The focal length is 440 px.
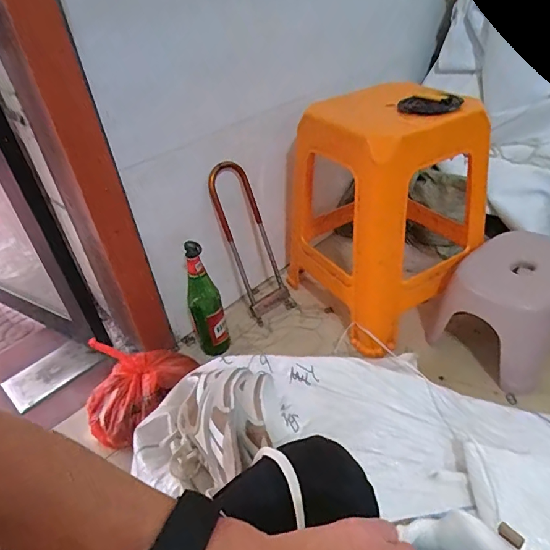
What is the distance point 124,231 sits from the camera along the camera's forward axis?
3.302 feet

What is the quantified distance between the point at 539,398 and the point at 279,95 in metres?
1.11

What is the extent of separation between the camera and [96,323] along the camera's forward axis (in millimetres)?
1226

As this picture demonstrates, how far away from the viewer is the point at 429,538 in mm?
330

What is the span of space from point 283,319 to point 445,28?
1.05m

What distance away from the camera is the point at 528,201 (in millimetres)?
1192

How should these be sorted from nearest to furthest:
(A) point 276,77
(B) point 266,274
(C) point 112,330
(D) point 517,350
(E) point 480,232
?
(D) point 517,350 → (E) point 480,232 → (C) point 112,330 → (B) point 266,274 → (A) point 276,77

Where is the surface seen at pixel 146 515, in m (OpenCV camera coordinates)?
(-0.058, 0.108, 0.196)

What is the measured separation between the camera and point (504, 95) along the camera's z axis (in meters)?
1.22

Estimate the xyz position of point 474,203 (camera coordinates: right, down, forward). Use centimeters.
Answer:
(42.0, -15.0, 91.9)

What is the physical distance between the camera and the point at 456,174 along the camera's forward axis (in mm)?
1212

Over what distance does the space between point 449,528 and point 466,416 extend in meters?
0.51

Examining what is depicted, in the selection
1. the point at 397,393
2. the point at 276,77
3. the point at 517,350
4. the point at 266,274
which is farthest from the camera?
the point at 276,77

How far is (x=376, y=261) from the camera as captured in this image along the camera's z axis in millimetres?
850

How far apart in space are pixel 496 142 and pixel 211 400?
1124 mm

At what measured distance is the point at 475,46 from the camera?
124.9 centimetres

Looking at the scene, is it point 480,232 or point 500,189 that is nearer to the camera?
point 480,232

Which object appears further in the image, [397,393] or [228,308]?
[228,308]

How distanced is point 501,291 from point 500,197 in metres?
0.43

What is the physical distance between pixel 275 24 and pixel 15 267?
1108 mm

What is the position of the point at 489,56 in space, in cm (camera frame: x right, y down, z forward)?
(60.6, -61.6, 123.1)

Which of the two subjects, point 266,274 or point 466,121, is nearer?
point 466,121

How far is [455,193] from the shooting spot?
1.21 metres
